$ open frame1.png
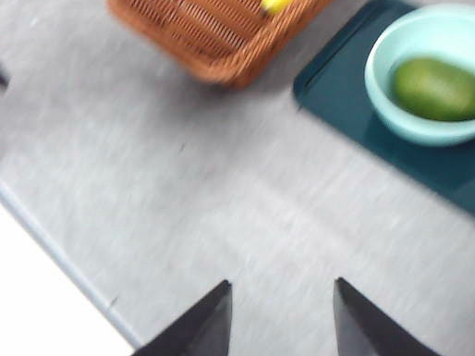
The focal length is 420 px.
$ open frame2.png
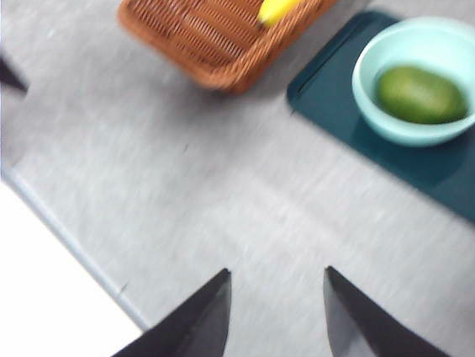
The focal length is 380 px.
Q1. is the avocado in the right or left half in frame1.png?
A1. Right.

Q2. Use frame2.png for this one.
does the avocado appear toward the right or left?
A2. Right.

